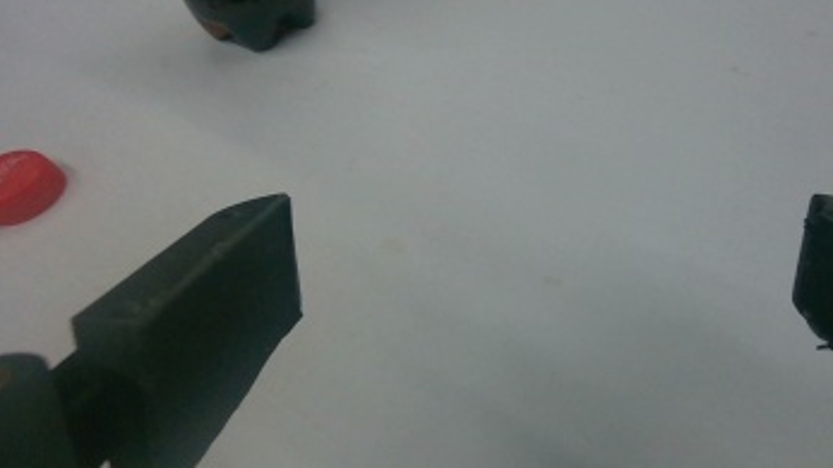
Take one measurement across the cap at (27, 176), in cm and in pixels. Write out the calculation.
Real size ≈ 2.9 cm
Endpoints: (27, 150), (27, 219)
Size in the image = 219 - 150 = 69 px
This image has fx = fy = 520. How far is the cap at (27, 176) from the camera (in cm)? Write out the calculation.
Depth = focal length * real size / size in the image = 520 * 2.9 / 69 = 21.9 cm
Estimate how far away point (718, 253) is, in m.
0.18
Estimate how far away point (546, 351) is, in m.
0.16
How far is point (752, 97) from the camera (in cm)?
22.8
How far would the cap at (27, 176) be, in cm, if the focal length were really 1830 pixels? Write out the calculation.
Depth = focal length * real size / size in the image = 1830 * 2.9 / 69 = 76.9 cm
